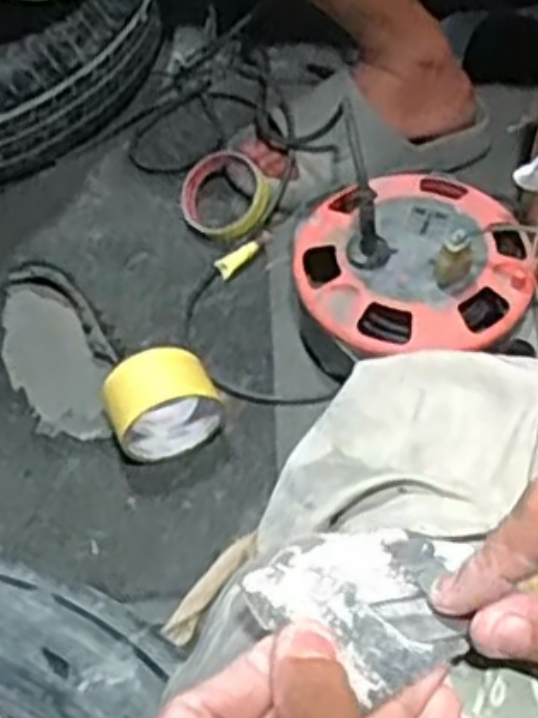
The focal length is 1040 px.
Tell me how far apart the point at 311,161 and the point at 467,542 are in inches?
18.23

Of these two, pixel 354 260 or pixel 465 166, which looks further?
pixel 465 166

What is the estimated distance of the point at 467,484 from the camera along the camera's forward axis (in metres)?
0.715

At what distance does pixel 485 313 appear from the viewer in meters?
0.863

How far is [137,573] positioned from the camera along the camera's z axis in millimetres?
818

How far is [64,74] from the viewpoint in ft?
3.321

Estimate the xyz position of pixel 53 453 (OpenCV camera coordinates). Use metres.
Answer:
(-0.172, 0.078, 0.873)

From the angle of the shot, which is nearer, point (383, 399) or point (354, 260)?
point (383, 399)

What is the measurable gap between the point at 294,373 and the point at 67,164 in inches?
12.93

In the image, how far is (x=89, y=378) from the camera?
0.926m

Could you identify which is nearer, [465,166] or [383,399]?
[383,399]

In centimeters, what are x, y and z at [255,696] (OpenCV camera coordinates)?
(-0.3, 9.2, 28.4)

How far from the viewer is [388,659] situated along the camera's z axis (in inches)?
11.61

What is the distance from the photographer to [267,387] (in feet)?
3.013

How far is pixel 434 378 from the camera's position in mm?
786

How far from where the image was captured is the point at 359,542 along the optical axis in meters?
0.327

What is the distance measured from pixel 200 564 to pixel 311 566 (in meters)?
0.519

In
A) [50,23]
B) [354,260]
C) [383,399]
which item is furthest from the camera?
[50,23]

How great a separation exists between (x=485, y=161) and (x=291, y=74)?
0.225 meters

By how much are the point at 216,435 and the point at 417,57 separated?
0.417 metres

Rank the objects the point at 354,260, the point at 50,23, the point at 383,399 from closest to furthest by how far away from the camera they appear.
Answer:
1. the point at 383,399
2. the point at 354,260
3. the point at 50,23

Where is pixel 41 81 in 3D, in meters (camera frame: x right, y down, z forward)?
(-0.205, -0.255, 1.000)

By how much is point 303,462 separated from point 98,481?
17.6 centimetres
